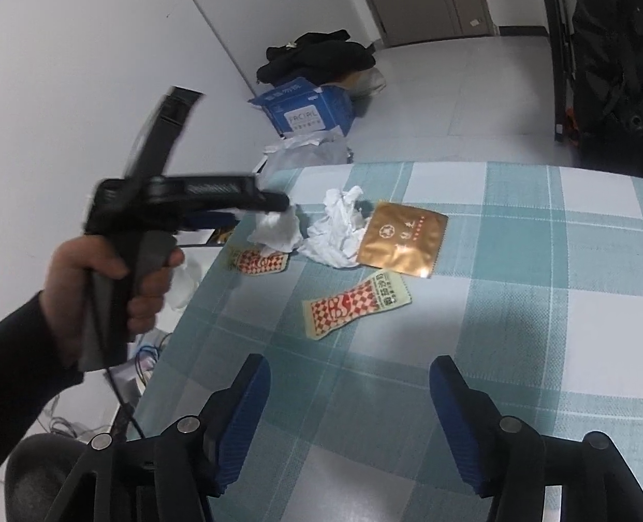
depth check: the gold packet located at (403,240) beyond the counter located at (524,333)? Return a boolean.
true
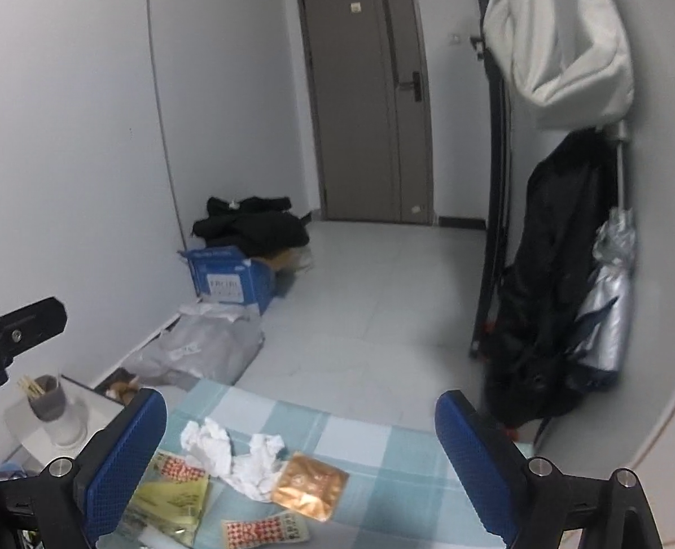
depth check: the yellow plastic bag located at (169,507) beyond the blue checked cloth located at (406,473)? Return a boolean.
false
